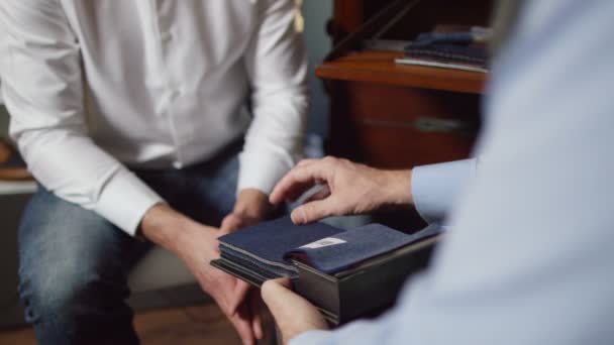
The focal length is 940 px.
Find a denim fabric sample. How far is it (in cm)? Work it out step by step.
Pixel: (357, 246)
Edges: (287, 256), (440, 228)
Size in the image = √((440 - 287)² + (256 - 228)²) = 156 px
Physical size ≈ 19.1 cm
Distance from the camera = focal length × physical size / size in the image = 940 × 19.1 / 156 = 115.1 cm
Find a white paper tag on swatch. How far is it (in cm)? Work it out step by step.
Pixel: (323, 243)
Edges: (299, 247), (345, 241)
Size in the image = √((345 - 299)² + (247 - 241)²) = 46 px
Physical size ≈ 5.8 cm
Distance from the camera = focal length × physical size / size in the image = 940 × 5.8 / 46 = 118.5 cm
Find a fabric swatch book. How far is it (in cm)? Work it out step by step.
Pixel: (328, 261)
Edges: (213, 261), (421, 267)
Size in the image = √((421 - 213)² + (267 - 261)²) = 208 px
Physical size ≈ 25.2 cm
Distance from the camera = focal length × physical size / size in the image = 940 × 25.2 / 208 = 113.9 cm
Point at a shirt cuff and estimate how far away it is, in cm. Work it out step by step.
Pixel: (126, 201)
Edges: (111, 222), (140, 181)
Size in the image = √((140 - 111)² + (222 - 181)²) = 50 px
Physical size ≈ 8.4 cm
Distance from the camera = focal length × physical size / size in the image = 940 × 8.4 / 50 = 157.9 cm
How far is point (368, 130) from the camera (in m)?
1.938
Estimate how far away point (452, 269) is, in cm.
80.3
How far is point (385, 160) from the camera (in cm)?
194.9
